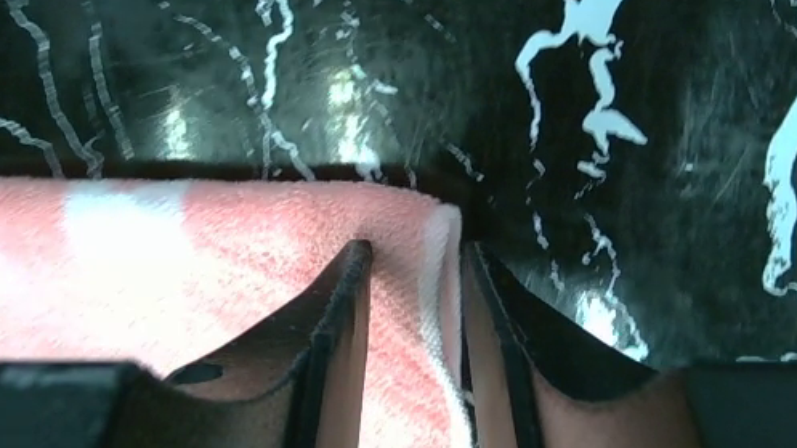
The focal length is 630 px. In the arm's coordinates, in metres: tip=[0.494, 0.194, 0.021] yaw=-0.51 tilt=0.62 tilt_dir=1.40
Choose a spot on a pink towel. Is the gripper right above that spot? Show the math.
Pink towel: at (26, 268)
Where the gripper would land: (416, 256)
Gap right in the picture: about -0.113 m
Gap up in the picture: about -0.013 m
Picture right, in the arm's axes = (cos(yaw), sin(yaw)) = (cos(-0.51), sin(-0.51)) = (0.873, -0.488)
Picture up, in the arm's axes = (-sin(yaw), cos(yaw)) = (0.488, 0.873)
Move = gap right * picture right + gap up * picture up = -0.113 * (0.873, -0.488) + (-0.013) * (0.488, 0.873) = (-0.105, 0.044) m
New position = tip + move = (0.494, 0.194) + (-0.105, 0.044) = (0.389, 0.238) m
Distance to move = sqrt((-0.105)^2 + 0.044^2) = 0.114 m
Lined up (within 0.02 m)? 0.114 >= 0.02, so no
